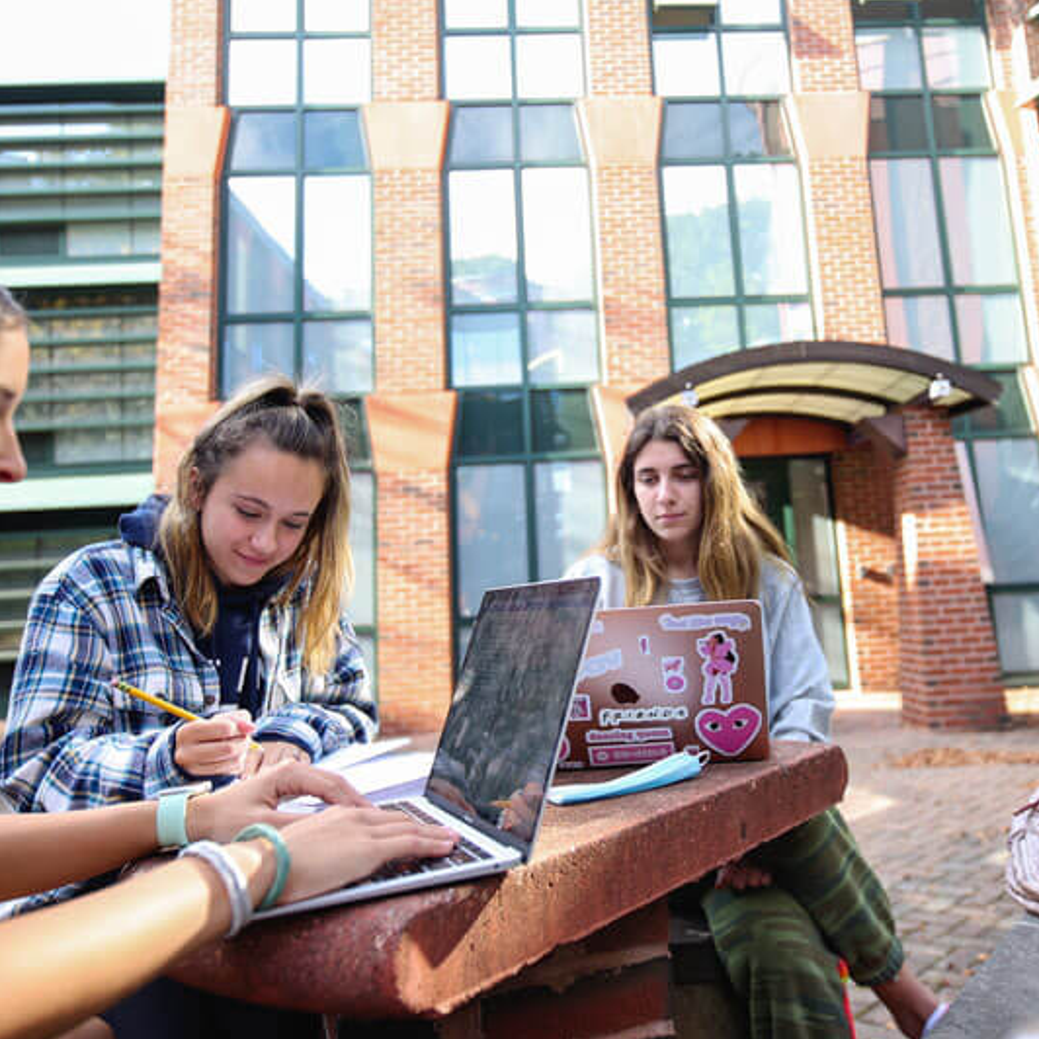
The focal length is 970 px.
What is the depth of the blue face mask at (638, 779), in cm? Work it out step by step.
Edge pixels: (549, 803), (707, 760)
Actual size ≈ 27.5 cm
Size in the image = √((707 - 549)² + (803 - 760)²) = 164 px
Distance = focal length × actual size / size in the image = 970 × 27.5 / 164 = 162.7 cm
